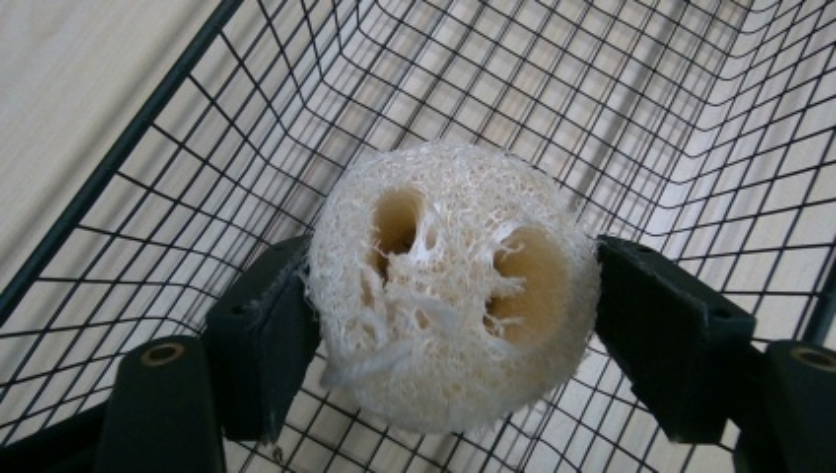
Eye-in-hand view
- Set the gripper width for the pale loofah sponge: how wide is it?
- approx. 52 millimeters
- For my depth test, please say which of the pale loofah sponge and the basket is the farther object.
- the basket
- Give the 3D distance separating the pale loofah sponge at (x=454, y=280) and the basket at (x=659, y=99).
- approx. 162 millimeters
